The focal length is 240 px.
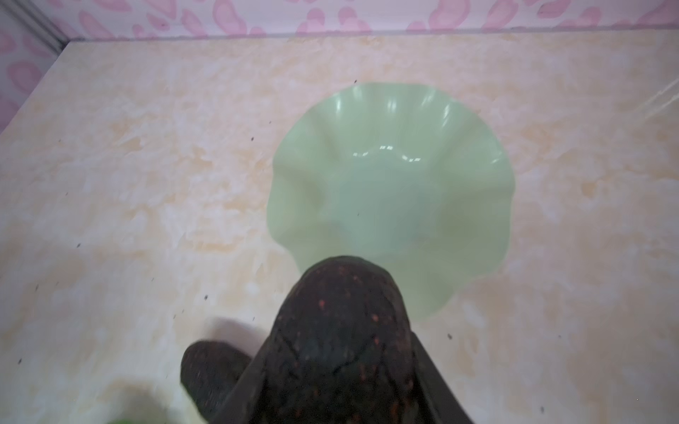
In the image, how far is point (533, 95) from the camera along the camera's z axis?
312 millimetres

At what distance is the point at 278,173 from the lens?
235 millimetres

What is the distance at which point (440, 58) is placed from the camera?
352 mm

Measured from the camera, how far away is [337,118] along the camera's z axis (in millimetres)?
270

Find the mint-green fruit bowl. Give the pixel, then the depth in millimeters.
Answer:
(458, 220), 233 millimeters

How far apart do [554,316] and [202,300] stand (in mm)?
355

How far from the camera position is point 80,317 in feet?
0.889

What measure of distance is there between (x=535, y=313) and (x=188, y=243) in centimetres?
37.8

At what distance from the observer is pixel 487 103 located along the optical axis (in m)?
0.314

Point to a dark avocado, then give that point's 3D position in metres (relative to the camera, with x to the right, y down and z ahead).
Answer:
(342, 305), at (0.001, 0.025, 0.067)

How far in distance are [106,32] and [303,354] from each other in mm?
734

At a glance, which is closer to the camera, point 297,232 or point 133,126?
point 297,232

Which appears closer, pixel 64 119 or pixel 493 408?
pixel 493 408

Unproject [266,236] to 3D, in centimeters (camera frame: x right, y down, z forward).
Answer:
(-8.4, 2.8, 28.1)

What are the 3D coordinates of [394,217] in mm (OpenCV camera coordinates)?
(64, 6, 267)

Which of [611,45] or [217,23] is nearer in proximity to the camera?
[611,45]

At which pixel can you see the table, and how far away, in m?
(146,183), 0.329 m

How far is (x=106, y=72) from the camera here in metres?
0.427

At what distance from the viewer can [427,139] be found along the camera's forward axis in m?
0.266

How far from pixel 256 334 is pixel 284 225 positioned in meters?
0.111
